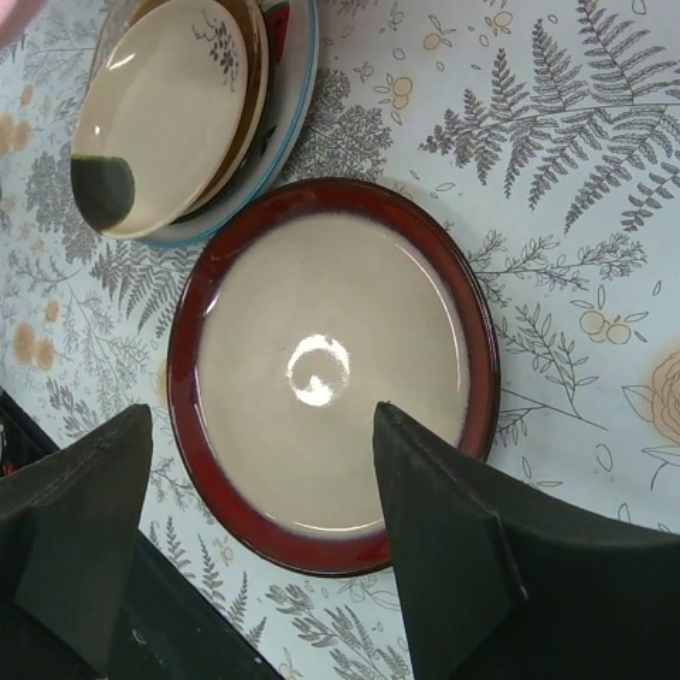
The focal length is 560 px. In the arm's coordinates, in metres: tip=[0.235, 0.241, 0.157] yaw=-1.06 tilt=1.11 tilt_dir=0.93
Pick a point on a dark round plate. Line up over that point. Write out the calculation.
Dark round plate: pixel (299, 551)
Where the gripper would land: (459, 408)
Gap right in the image ~ -0.080 m
Gap up in the image ~ -0.075 m
Image right, in the arm's axes = (cos(yaw), sin(yaw)) = (cos(-1.06), sin(-1.06)) = (0.489, -0.872)
Image up, in the arm's axes = (-sin(yaw), cos(yaw)) = (0.872, 0.489)
Move = gap right * image right + gap up * image up = -0.080 * (0.489, -0.872) + (-0.075) * (0.872, 0.489) = (-0.105, 0.033) m
New position = tip + move = (0.235, 0.241) + (-0.105, 0.033) = (0.130, 0.274) m
Length of the move = sqrt((-0.105)**2 + 0.033**2) = 0.110 m
Already lined up (within 0.02 m)? 0.110 >= 0.02, so no
